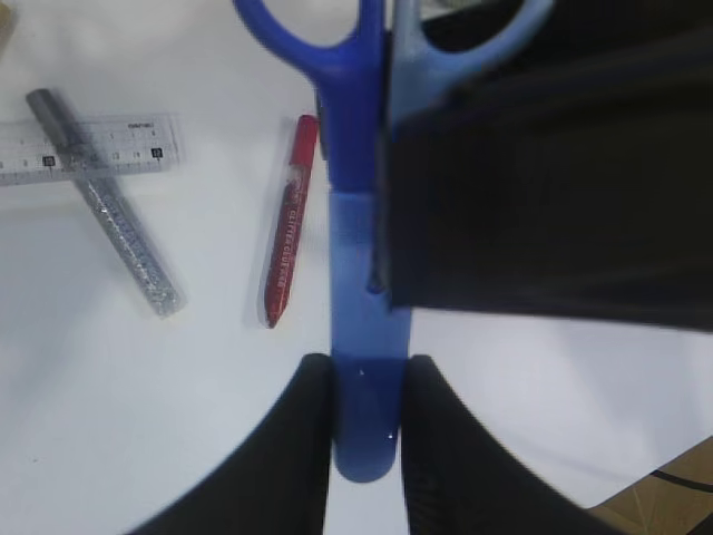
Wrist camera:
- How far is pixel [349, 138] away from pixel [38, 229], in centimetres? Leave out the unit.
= 24.3
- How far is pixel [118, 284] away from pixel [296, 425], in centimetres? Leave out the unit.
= 22.9
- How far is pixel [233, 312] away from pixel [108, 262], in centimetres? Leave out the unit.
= 6.9
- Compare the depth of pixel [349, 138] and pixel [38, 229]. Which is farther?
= pixel [38, 229]
